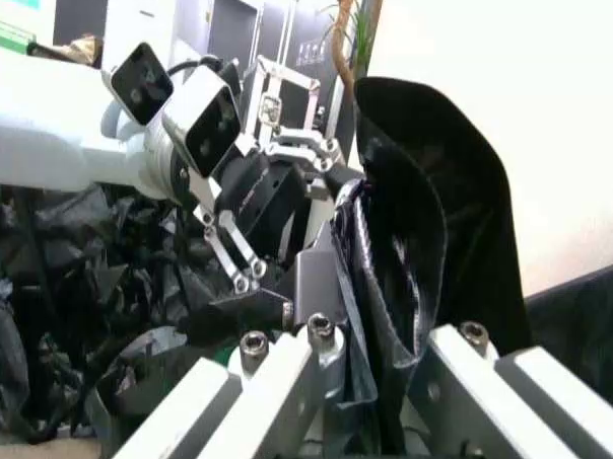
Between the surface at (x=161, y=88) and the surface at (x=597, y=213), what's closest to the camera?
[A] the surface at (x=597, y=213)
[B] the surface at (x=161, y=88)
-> B
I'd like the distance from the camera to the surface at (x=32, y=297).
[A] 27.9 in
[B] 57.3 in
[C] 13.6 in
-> A
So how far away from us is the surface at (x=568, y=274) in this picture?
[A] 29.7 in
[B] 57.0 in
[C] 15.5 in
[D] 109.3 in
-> C
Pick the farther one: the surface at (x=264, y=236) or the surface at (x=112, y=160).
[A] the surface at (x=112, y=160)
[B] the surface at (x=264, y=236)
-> A
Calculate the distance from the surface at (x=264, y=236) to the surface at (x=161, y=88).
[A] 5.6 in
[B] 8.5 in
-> A
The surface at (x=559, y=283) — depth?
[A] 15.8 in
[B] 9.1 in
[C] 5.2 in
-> A
